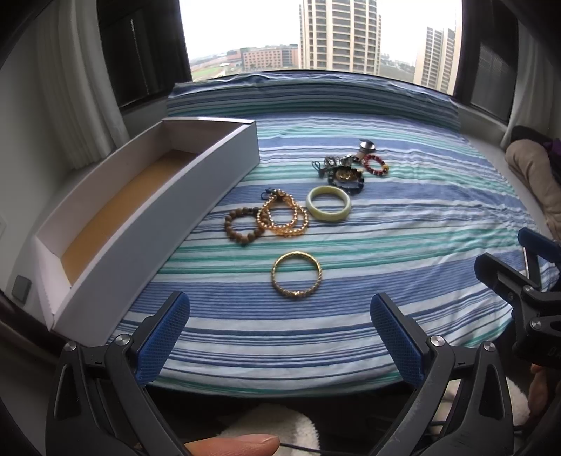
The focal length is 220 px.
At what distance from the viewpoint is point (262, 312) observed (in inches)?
9.76

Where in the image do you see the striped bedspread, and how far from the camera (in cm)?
(403,246), 29.4 cm

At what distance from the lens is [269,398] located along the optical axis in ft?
0.631

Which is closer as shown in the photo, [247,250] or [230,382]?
[230,382]

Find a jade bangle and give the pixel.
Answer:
(329, 208)

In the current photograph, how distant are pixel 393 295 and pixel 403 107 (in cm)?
73.0

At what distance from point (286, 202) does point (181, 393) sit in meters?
0.331

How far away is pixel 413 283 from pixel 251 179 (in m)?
0.339

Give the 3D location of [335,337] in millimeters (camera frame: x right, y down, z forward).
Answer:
(65, 120, 222)

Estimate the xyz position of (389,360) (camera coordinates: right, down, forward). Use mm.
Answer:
(129, 148, 194)

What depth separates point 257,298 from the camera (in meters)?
0.260

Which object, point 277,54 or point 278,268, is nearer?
point 278,268

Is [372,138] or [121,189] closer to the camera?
[121,189]

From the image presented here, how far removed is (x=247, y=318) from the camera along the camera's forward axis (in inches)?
9.57

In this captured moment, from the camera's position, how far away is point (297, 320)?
23.9 cm

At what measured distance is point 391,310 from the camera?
86 millimetres

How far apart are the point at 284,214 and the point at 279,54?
0.728 meters

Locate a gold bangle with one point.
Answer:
(296,279)

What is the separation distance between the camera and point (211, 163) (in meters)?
0.321

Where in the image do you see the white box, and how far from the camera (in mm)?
(140, 225), 237 mm

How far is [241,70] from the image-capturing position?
675 mm
